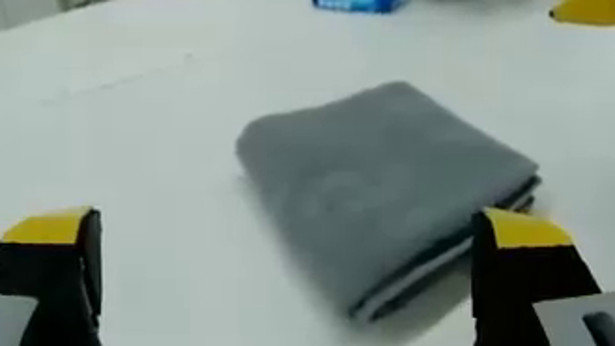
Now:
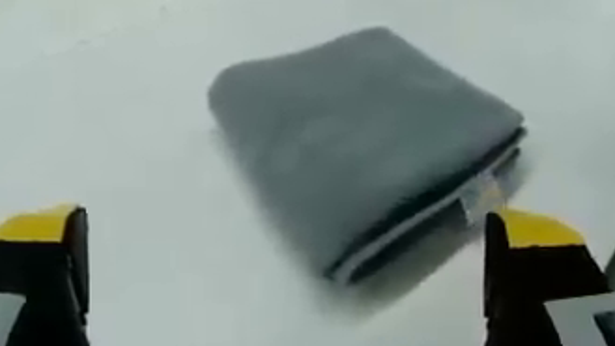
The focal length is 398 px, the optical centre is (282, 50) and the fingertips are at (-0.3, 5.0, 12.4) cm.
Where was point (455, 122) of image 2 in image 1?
[472, 172]
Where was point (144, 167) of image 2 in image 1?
[170, 209]
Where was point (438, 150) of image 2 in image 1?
[455, 198]
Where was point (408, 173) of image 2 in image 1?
[427, 219]
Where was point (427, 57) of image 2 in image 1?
[446, 110]
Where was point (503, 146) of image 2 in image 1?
[518, 194]
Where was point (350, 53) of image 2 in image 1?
[372, 106]
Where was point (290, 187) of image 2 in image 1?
[314, 233]
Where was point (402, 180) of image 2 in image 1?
[422, 226]
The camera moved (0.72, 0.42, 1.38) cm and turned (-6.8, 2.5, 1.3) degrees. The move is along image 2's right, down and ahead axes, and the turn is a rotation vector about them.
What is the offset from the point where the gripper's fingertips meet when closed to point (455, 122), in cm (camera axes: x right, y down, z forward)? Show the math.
Same point in image 1: (472, 172)
Lens distortion: too large to triangulate
Depth ≈ 23.3 cm
Right of the camera ≈ 11.1 cm
Down from the camera ≈ 4.6 cm
Offset = (right, down, depth) − fingertips = (11.1, 4.6, 23.3) − (-0.3, 5.0, 12.4) = (11.4, -0.4, 10.9) cm
Between the fingers? no
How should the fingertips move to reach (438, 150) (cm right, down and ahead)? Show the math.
Same point in image 1: (455, 198)
Lens distortion: too large to triangulate
Depth ≈ 21.3 cm
Right of the camera ≈ 9.1 cm
Down from the camera ≈ 5.8 cm
Offset = (right, down, depth) − fingertips = (9.1, 5.8, 21.3) − (-0.3, 5.0, 12.4) = (9.4, 0.8, 8.9) cm
Between the fingers? no
